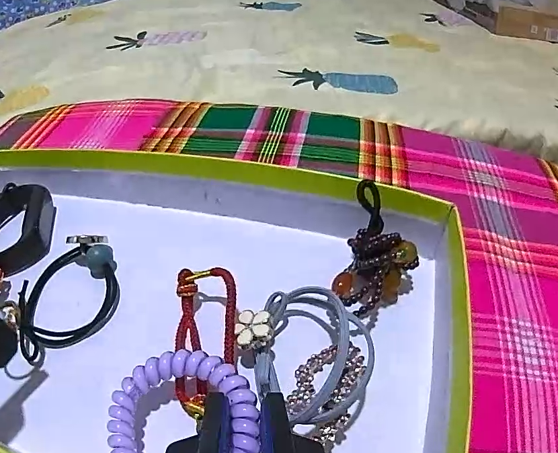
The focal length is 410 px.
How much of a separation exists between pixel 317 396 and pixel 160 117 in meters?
0.246

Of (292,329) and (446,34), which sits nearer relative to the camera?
(292,329)

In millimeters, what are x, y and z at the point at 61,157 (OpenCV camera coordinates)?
(-124, -45, 215)

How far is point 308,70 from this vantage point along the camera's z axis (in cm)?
58.9

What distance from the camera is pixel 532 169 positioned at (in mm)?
262

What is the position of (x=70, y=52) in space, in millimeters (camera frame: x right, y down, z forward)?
(-418, -388, 739)

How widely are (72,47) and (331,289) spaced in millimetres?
865

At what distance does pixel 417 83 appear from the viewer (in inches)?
22.57

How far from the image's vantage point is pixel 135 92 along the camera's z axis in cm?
52.9

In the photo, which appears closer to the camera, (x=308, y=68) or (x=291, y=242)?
(x=291, y=242)

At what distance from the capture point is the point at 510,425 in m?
0.128

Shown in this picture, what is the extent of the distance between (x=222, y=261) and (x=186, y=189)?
0.046 meters

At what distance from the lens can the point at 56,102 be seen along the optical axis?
1.752ft

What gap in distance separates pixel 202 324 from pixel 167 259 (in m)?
0.042

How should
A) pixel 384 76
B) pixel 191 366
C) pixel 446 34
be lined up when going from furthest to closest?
pixel 446 34
pixel 384 76
pixel 191 366

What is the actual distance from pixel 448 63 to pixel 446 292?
26.11 inches

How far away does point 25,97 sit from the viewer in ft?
1.863

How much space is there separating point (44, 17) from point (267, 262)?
1.283m

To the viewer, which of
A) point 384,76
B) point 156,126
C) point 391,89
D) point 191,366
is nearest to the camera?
point 191,366

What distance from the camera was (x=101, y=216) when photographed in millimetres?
212

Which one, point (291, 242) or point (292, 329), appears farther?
point (291, 242)

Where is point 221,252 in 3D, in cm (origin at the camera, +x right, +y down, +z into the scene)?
(-2.7, 1.2, 19.2)
